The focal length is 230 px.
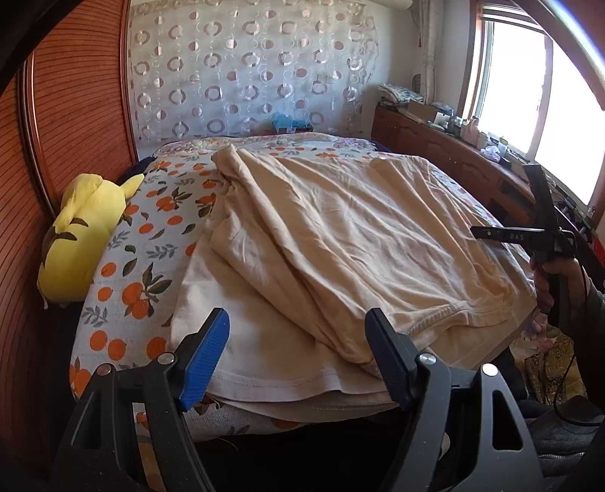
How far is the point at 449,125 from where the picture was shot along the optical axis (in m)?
1.422

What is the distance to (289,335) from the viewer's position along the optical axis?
16.8cm

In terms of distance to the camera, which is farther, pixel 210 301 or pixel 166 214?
pixel 166 214

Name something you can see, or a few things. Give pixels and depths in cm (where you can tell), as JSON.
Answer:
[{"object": "beige garment", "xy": [340, 242]}, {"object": "wooden panel wall", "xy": [72, 125]}, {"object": "wooden cabinet", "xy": [446, 151], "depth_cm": 131.2}, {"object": "orange-print cover", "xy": [151, 234], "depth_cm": 24.4}, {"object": "yellow plush toy", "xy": [81, 234]}]

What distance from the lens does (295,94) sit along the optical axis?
69.23 inches

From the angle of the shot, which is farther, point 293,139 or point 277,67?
point 277,67

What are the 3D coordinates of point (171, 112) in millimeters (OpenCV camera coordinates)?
(-1098, -1243, 1560)

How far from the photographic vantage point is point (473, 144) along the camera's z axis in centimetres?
125.3

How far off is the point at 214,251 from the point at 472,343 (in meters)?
0.273

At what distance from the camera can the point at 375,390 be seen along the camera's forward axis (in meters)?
0.135

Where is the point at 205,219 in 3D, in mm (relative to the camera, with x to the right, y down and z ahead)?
(-110, -43, 269)

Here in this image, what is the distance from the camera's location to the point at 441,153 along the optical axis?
1.368 m

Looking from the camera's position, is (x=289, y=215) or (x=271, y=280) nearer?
(x=271, y=280)

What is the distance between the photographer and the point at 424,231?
0.283 meters

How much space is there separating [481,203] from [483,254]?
4.302ft

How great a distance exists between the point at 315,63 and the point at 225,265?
218.2cm

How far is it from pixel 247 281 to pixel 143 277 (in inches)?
4.36

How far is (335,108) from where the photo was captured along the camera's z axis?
1.891 meters
